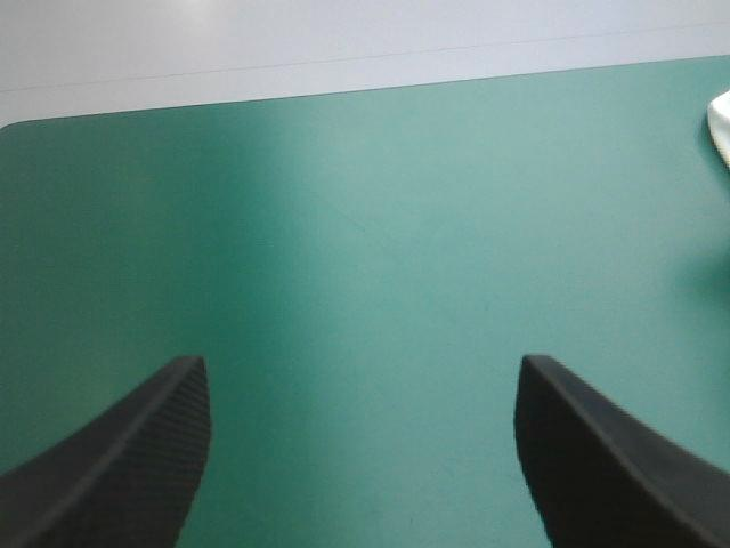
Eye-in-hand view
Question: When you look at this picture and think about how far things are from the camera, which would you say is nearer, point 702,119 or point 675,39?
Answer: point 702,119

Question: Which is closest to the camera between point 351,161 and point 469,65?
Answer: point 351,161

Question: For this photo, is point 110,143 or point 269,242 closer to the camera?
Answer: point 269,242

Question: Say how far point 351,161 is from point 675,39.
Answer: approx. 0.520 m

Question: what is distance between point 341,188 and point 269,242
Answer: approx. 0.102 m

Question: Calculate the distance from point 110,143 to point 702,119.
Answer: approx. 0.682 m

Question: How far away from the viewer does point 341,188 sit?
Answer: approx. 0.582 m

